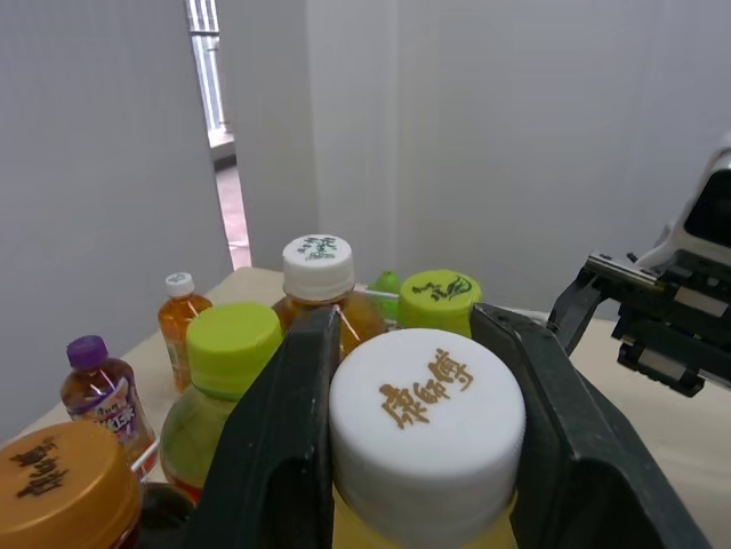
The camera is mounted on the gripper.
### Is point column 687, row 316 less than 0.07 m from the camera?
no

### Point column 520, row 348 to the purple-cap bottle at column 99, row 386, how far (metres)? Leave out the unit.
0.389

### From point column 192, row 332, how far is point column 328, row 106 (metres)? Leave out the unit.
0.729

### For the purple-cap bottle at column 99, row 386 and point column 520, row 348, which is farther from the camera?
purple-cap bottle at column 99, row 386

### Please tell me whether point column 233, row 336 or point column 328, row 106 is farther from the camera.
point column 328, row 106

